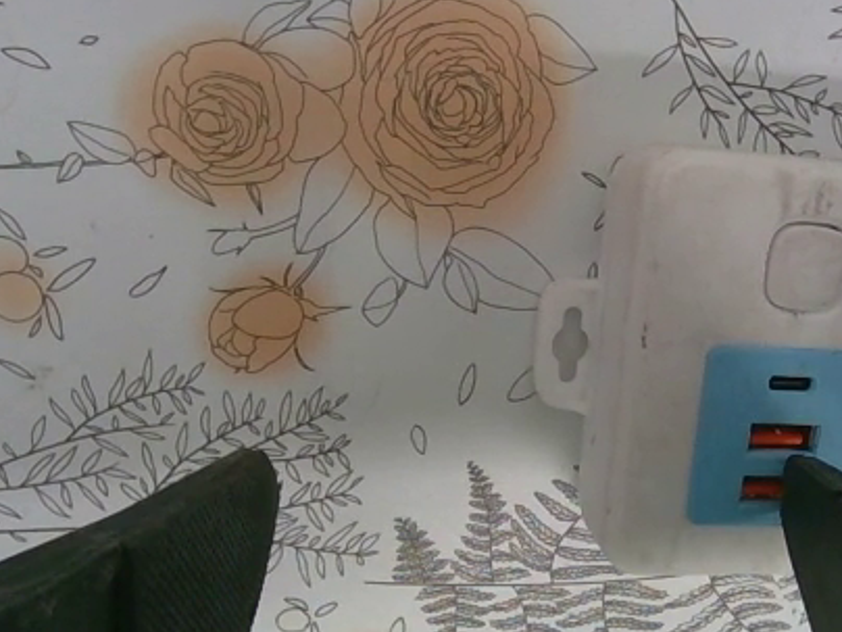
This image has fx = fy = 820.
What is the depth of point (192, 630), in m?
0.114
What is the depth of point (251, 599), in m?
0.137
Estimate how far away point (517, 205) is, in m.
0.162
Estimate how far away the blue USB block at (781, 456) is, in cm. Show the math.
True size ≈ 3.3 cm
Edges: (775, 524), (792, 350)
Apparent size = √((792 - 775)² + (524 - 350)²) = 175 px
Distance from the camera = focal length × true size / apparent size = 820 × 3.3 / 175 = 15.5 cm
